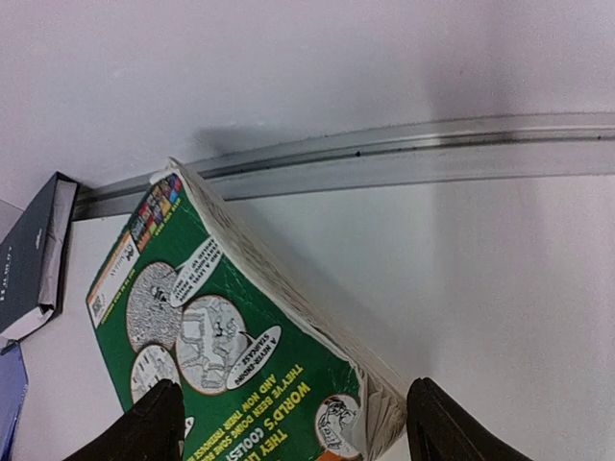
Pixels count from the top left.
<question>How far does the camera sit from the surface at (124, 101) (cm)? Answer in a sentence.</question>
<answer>The z-distance from the camera to the surface at (124, 101) is 19.3 centimetres.</answer>
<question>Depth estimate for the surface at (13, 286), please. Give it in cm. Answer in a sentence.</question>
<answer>Measured from the camera, the surface at (13, 286) is 29.6 centimetres away.</answer>
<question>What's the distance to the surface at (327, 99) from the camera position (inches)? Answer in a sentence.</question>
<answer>The surface at (327, 99) has a depth from the camera of 6.8 inches.</answer>
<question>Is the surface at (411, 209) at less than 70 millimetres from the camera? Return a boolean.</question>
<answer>False</answer>
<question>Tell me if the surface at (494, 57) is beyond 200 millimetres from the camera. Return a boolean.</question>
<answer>False</answer>
